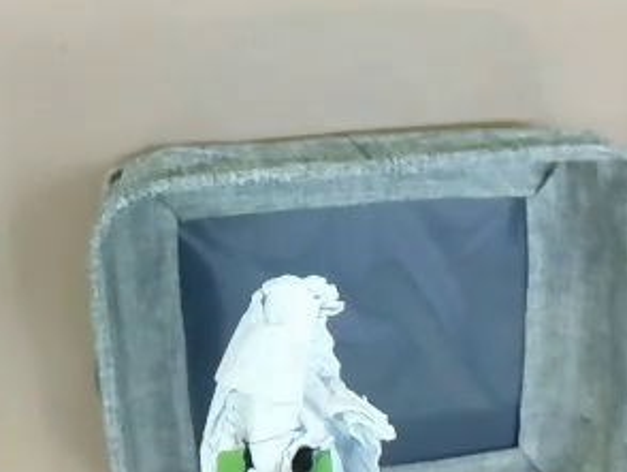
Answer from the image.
How far away from the viewer does the paper ball at (x=286, y=396) sit?
Approximately 13.7 cm.
distance from camera to the spot at (x=389, y=52)?
Approximately 41.7 cm.
What's the depth to the spot at (x=384, y=86)?
Approximately 41.9 cm.
